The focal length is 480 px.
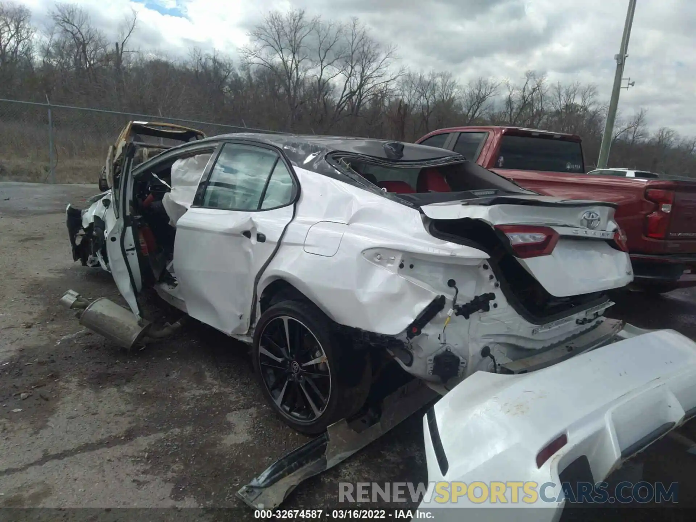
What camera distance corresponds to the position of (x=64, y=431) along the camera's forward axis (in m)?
2.84

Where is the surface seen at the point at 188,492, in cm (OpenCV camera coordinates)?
(-79, 115, 240)

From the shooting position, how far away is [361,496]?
8.07ft

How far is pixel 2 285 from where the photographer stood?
5.15 meters

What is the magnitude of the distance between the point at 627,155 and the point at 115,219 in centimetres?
4093

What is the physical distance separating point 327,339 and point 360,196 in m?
0.78

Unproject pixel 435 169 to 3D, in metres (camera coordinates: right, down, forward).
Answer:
(0.67, -0.70, 3.71)

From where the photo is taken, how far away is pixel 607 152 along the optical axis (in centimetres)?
1616

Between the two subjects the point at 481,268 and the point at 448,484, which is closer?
the point at 448,484

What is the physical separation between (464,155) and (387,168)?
3.47m

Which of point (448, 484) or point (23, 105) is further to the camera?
point (23, 105)

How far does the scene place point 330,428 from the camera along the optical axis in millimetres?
2645

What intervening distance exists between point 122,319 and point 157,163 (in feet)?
4.39

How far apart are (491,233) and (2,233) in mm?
7765

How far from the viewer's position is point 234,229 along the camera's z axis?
3129 mm

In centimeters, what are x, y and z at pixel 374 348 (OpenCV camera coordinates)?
(14, 47, 258)

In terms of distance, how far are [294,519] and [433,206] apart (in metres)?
1.64

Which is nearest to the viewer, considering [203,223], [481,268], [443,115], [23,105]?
[481,268]

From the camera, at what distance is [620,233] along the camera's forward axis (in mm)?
2951

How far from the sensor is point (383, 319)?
7.25ft

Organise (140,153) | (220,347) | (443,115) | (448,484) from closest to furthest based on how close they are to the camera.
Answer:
(448,484) → (220,347) → (140,153) → (443,115)

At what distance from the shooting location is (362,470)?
2.65 metres

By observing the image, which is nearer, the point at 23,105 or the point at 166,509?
the point at 166,509
